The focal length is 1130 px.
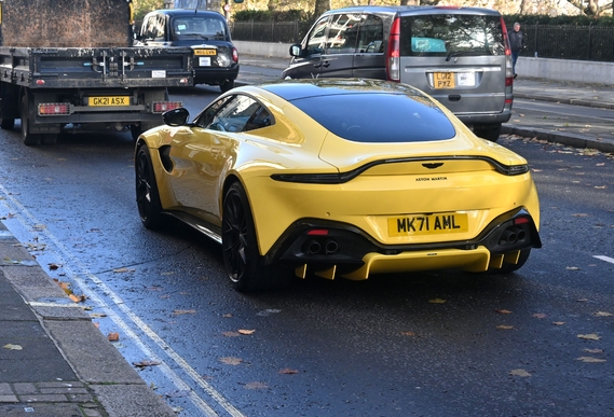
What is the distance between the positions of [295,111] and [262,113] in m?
0.37

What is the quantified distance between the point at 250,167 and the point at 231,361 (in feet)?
5.64

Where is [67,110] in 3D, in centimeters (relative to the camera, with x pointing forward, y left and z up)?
(1562, 331, 136)

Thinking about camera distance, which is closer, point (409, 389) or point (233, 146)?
point (409, 389)

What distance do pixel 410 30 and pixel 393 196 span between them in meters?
9.09

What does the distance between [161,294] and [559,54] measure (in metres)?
31.4

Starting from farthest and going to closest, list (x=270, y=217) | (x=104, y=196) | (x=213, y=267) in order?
1. (x=104, y=196)
2. (x=213, y=267)
3. (x=270, y=217)

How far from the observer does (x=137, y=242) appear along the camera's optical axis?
361 inches

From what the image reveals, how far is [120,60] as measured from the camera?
15.6 meters

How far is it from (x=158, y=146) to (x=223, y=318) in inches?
121

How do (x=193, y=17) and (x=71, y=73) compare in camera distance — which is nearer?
(x=71, y=73)

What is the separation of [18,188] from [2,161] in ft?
8.46

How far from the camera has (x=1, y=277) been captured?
7258 millimetres

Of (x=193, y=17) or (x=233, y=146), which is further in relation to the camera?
(x=193, y=17)

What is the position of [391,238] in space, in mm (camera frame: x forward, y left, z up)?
(6819, -506, -182)

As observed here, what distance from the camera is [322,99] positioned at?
7.81 meters

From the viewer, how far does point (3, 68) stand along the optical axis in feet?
55.7

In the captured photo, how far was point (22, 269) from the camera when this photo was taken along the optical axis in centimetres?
760

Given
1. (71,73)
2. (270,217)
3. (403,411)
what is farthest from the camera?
(71,73)

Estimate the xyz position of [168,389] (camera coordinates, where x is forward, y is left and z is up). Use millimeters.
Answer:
(5416, 660, -867)

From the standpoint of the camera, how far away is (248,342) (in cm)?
625

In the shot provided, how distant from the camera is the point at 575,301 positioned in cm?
716

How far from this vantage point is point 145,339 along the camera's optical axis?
6312 mm
